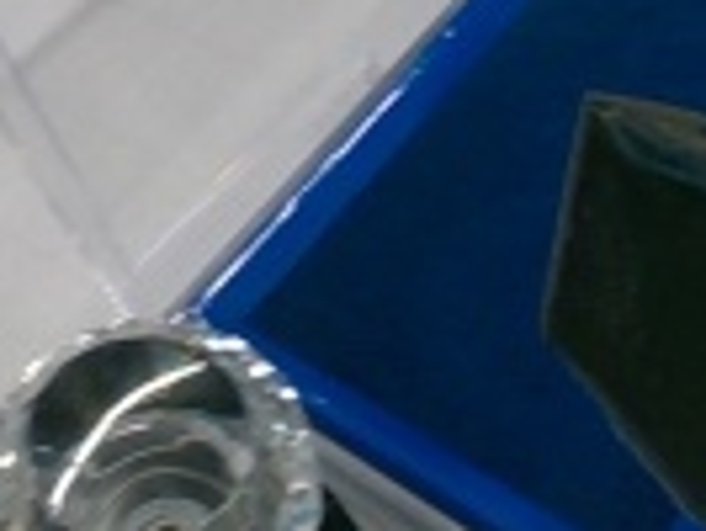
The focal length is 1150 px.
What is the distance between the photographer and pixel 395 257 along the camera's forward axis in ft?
0.637

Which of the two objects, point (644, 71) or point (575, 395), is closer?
point (575, 395)

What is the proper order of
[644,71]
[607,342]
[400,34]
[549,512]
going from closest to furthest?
[607,342]
[549,512]
[644,71]
[400,34]

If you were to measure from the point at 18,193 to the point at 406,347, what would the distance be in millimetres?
83

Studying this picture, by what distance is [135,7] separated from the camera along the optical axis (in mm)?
174

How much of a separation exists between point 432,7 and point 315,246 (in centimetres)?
7.3

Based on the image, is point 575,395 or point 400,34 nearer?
point 575,395

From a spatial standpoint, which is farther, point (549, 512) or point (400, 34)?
point (400, 34)

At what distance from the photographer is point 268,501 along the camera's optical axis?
11.4 centimetres

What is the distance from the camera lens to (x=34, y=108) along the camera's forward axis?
16.4 centimetres

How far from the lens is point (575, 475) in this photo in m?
0.175

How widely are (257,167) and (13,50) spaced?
0.068m

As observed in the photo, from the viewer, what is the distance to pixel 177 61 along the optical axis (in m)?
0.187

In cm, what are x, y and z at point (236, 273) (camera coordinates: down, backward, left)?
(0.1, -18.9, 1.9)

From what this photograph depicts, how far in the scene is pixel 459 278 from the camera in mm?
192

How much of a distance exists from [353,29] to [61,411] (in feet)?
0.457

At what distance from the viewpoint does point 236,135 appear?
213 mm

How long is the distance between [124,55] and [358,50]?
7.3 cm

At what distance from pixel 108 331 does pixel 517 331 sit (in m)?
0.086

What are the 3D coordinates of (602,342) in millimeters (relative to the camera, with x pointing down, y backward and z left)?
(7, -108, -21)

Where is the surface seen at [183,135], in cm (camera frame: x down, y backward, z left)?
(-2.2, -19.7, 2.9)

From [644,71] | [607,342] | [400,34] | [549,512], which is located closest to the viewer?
[607,342]

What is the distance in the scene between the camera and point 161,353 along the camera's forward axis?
11.6 cm
